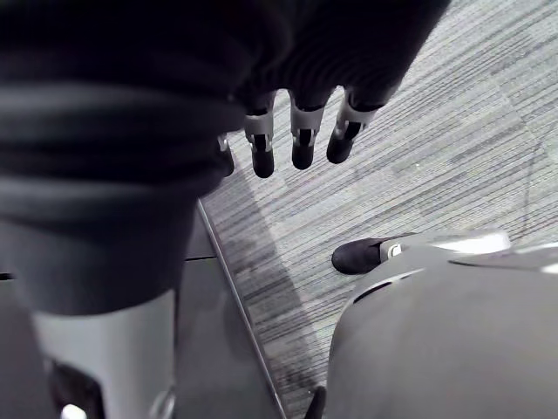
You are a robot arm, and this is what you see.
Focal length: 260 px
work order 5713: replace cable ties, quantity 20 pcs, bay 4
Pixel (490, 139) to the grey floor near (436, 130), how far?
Approximately 0.103 metres.
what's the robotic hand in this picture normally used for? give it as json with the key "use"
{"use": "gripping and handling objects"}
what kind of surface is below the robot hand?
a grey streaky-patterned floor
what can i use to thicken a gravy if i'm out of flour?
cornstarch mixed with cold water
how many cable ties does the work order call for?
it calls for 20 pcs.
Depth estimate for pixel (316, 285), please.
Approximately 0.647 metres.
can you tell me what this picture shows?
it's a view down past a dark robotic hand with black fingertips, with a smooth grey rounded part at the lower right and a streaky floor below.
